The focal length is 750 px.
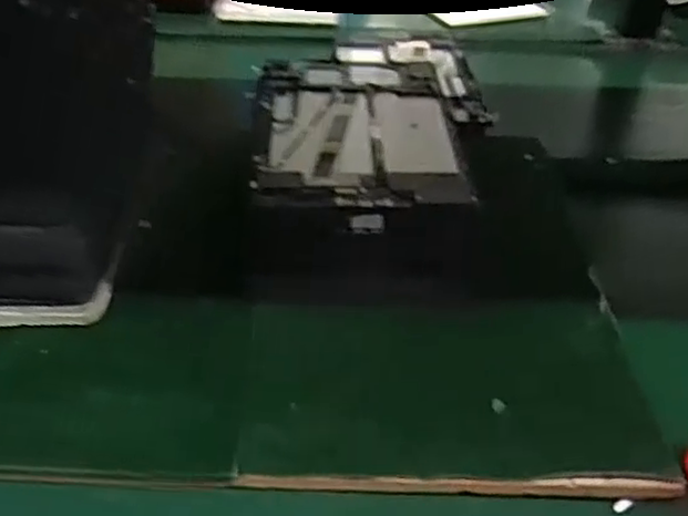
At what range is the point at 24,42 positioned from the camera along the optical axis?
1.597 feet

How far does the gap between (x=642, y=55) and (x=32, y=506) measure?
3.118 feet

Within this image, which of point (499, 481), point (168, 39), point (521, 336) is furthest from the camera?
point (168, 39)

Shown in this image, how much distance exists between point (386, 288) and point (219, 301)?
114mm

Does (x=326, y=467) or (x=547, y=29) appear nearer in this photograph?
(x=326, y=467)

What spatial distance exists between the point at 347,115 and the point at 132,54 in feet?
0.563

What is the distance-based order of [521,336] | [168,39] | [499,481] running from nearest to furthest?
1. [499,481]
2. [521,336]
3. [168,39]

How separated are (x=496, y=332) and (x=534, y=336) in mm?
24

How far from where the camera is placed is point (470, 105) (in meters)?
0.779

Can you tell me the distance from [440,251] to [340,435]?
0.149 meters

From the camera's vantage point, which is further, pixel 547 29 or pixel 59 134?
pixel 547 29

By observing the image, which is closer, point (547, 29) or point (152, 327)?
point (152, 327)

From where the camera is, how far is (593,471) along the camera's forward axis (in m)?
0.403

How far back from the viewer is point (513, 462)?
41.0cm

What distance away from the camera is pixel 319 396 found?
1.448ft

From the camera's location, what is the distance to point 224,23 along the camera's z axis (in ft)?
3.372

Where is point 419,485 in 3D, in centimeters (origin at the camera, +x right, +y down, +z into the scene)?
(4.0, 12.0, 39.9)

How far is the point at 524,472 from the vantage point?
0.404 metres

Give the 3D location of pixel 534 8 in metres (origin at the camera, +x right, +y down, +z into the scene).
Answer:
(0.279, -0.366, 1.107)

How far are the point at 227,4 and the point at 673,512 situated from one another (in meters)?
0.851

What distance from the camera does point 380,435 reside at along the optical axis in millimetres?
422

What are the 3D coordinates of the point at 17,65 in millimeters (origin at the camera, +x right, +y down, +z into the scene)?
(-212, -125, 487)

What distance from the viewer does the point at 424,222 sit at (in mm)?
498
